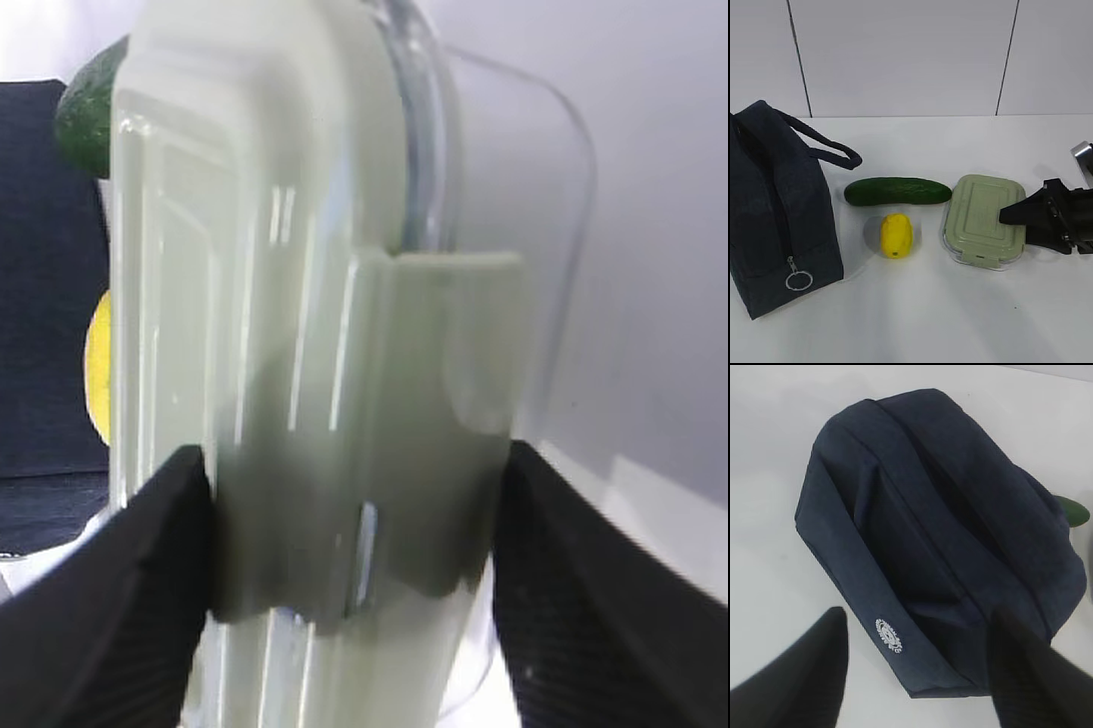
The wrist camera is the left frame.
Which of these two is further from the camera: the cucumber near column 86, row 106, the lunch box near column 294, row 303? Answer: the cucumber
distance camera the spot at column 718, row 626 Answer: roughly 7.2 cm
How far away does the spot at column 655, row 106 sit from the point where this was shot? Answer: roughly 11.9 cm
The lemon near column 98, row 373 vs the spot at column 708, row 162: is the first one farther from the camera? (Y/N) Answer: Y
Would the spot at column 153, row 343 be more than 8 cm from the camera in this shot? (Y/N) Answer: Y
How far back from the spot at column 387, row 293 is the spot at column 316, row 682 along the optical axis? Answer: roughly 2.6 cm
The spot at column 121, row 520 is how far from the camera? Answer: roughly 9.2 cm
